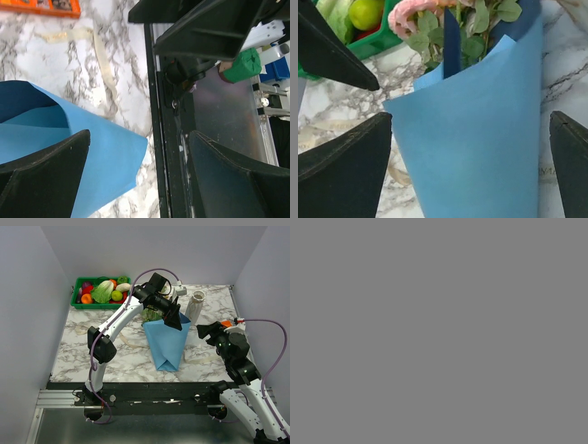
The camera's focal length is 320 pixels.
Checking the point at 356,214 against the point at 398,77, the farther from the camera turns out to be the point at 398,77.
Of the point at 482,25 and the point at 567,172, the camera is closer to the point at 567,172.
From where the picture was taken, the point at 496,208 is about 12.5 inches away.
The point at 545,7 appears at a camera distance of 18.0 inches.
The depth of the point at 575,190 is 4.2 inches.
In the real scene, the point at 567,172 and the point at 398,77 are separated by 21.9 inches, point to point.
